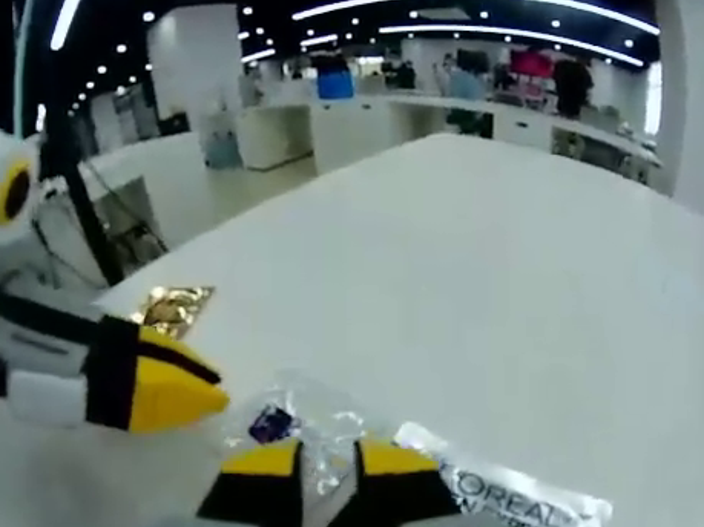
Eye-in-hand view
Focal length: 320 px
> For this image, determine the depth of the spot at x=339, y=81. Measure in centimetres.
About 258.1 centimetres
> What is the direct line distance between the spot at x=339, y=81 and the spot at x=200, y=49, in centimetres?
About 214.0 centimetres
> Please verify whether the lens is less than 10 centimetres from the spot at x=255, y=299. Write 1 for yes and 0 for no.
0
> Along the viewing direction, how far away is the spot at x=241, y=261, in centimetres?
About 28.7 centimetres
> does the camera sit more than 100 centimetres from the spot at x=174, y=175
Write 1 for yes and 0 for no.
1
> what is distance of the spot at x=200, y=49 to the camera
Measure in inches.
About 121.1 inches
